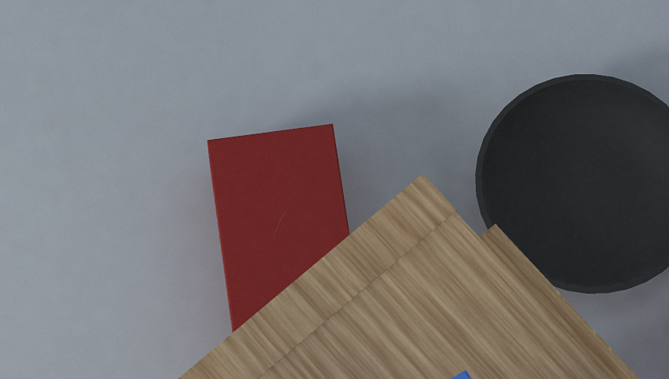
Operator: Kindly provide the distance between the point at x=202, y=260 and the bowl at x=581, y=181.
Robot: 19.4 centimeters.
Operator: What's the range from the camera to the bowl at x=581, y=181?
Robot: 117.1 centimeters.
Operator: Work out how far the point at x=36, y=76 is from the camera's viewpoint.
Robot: 118.6 centimeters.
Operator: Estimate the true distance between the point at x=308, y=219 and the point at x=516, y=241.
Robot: 10.7 centimeters.
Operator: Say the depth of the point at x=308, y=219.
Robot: 112.4 centimeters.
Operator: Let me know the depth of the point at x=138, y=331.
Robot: 114.7 centimeters.
